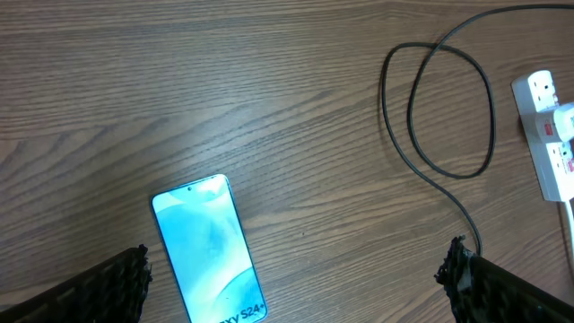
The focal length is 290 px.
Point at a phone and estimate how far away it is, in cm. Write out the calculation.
Pixel: (202, 234)
Edges: (172, 268), (247, 245)
Size in pixels = √((247 − 172)² + (268 − 245)²) = 78 px
Real size ≈ 7.3 cm
Distance = focal length × real size ÷ size in pixels = 290 × 7.3 ÷ 78 = 27.1 cm
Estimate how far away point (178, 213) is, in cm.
27.8
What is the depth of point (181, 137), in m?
0.289
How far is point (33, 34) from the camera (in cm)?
25.1
